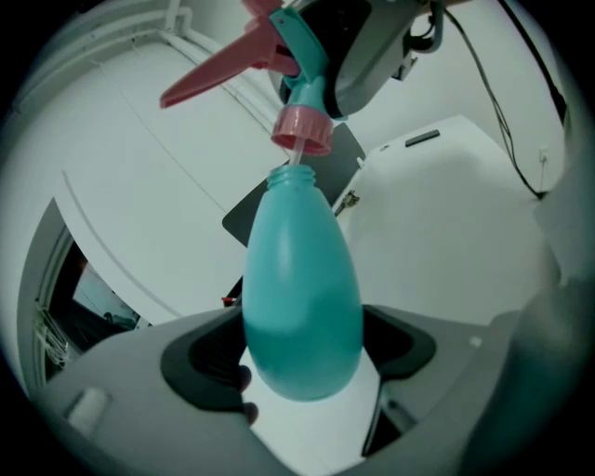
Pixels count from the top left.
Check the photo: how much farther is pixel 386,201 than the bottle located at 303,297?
11.1 inches.
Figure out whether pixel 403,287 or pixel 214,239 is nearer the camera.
Pixel 403,287.
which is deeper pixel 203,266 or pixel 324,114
Pixel 203,266.
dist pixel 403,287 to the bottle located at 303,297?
8.0 inches.
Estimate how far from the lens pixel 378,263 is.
9.7 inches.
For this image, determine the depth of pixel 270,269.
2.9 inches.
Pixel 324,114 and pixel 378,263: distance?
10.3 inches.
